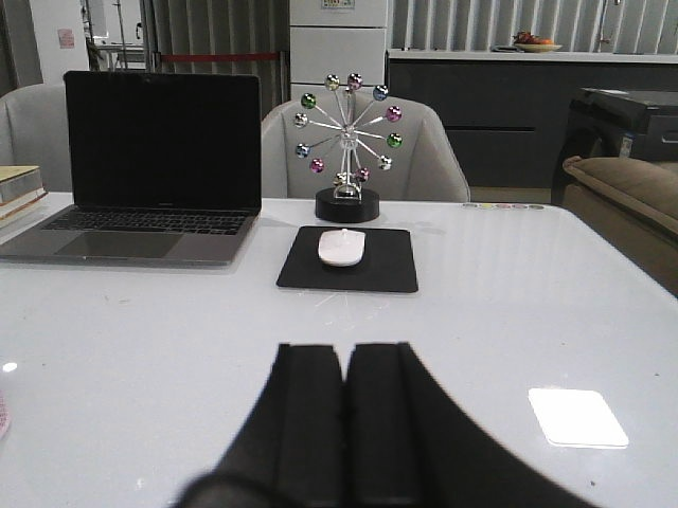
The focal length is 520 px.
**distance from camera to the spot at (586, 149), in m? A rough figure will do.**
It's 1.90 m away.

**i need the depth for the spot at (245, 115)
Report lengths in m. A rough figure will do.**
It's roughly 0.79 m from the lens.

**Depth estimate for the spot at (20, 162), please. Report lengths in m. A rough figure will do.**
Depth: 1.16 m.

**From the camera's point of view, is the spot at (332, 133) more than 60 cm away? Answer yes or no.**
yes

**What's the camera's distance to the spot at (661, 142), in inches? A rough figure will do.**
That's 63 in.

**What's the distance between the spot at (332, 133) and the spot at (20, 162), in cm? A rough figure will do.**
roughly 69 cm

